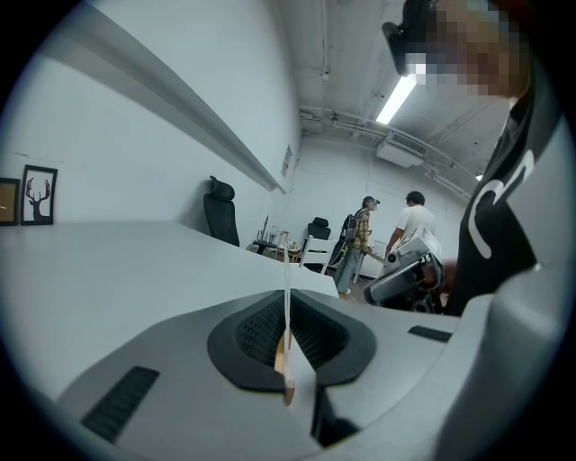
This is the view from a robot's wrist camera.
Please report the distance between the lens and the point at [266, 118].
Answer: From where the picture was taken, the point at [266, 118] is about 1.19 metres away.
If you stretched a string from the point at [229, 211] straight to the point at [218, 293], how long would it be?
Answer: The distance separating the point at [229, 211] and the point at [218, 293] is roughly 0.98 metres.
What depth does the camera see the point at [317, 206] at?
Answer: Looking through the camera, the point at [317, 206] is about 2.86 metres away.
